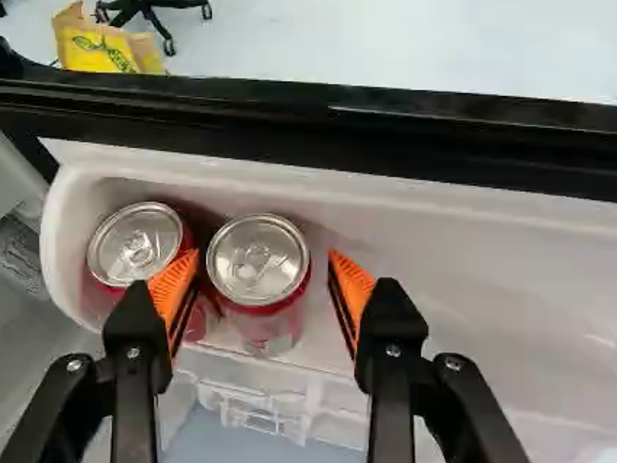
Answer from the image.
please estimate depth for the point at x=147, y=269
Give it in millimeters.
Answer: around 177 millimeters
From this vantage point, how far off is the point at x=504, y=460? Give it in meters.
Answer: around 0.101 meters
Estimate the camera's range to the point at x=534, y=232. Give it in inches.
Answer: around 6.8 inches
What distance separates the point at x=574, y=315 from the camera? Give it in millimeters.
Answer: around 210 millimeters
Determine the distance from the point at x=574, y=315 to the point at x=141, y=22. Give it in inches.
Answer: around 85.1 inches
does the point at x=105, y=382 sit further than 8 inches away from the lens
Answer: no
